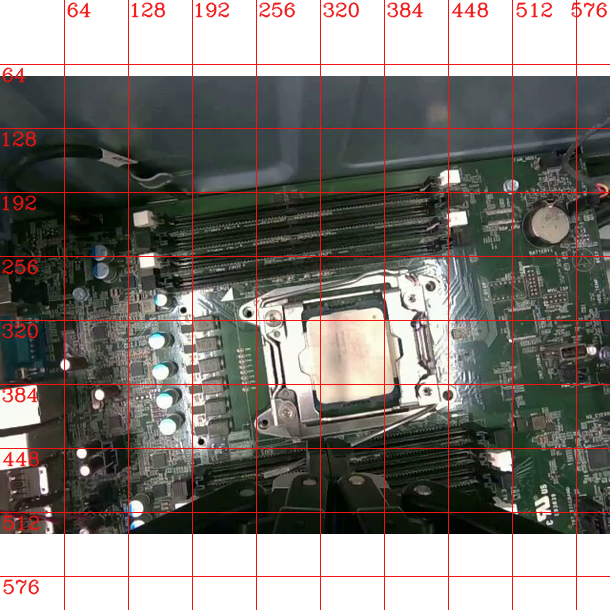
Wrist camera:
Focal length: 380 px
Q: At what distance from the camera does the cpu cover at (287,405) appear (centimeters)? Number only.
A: 18.3
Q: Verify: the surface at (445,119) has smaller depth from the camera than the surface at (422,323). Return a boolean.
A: True
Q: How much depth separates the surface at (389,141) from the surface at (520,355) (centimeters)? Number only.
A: 2.6
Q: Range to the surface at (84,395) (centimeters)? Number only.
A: 18.6
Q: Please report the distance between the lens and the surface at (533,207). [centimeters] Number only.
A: 19.6
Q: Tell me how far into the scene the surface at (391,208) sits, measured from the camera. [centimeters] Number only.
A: 19.4
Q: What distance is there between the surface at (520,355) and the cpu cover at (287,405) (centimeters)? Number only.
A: 12.3
